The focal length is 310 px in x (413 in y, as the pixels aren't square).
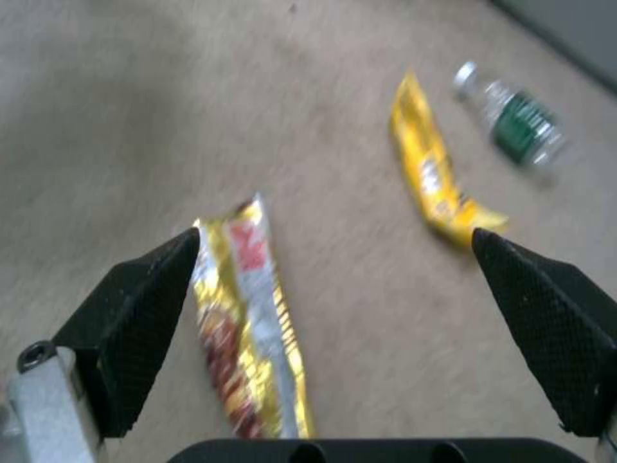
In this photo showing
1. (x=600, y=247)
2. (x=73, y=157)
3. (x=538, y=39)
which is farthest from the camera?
(x=538, y=39)

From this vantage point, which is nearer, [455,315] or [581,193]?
[455,315]

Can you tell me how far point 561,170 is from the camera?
529 mm

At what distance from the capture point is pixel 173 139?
1.216 feet

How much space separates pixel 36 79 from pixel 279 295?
35.1 centimetres

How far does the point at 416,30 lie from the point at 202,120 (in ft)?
1.648

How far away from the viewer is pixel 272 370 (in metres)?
0.267

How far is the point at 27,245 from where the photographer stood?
27.4 centimetres

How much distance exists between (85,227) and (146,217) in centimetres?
5.3

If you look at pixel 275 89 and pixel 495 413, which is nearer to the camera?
pixel 495 413

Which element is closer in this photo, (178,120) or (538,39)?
(178,120)

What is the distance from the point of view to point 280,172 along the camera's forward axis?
386 mm

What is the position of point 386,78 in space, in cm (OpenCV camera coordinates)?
(13.4, -20.1, 54.5)

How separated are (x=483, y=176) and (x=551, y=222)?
10.5 cm

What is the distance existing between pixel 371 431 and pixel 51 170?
361 millimetres

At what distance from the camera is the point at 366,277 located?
1.115ft

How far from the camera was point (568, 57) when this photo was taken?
31.31 inches

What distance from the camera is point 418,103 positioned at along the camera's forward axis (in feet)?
1.445

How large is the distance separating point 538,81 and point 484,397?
2.034 ft

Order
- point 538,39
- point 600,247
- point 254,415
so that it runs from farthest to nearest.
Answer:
1. point 538,39
2. point 600,247
3. point 254,415

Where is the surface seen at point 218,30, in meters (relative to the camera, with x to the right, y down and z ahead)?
(-0.146, -0.242, 0.499)

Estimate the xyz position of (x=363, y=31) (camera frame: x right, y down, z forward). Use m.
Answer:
(0.105, -0.295, 0.610)

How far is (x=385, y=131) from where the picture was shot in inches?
18.64
